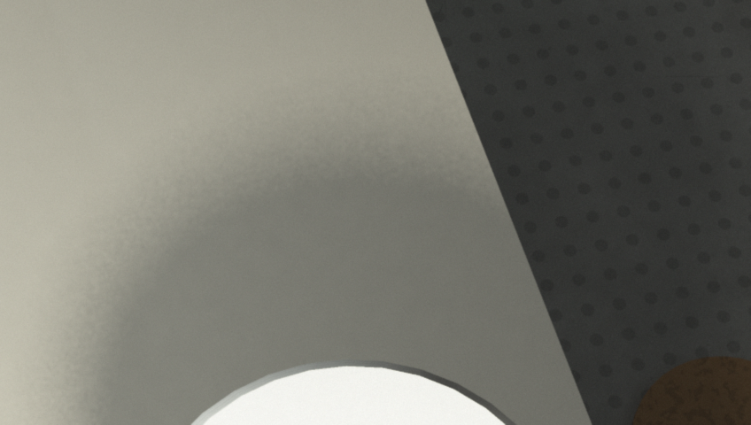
[INFO] camera depth of point 23,141: 39.5 cm
[INFO] estimated 3D distance, point 241,130 to point 30,32: 5.7 cm
[INFO] depth to point 275,65: 40.9 cm
[INFO] direct distance point 275,65–point 144,22: 3.4 cm
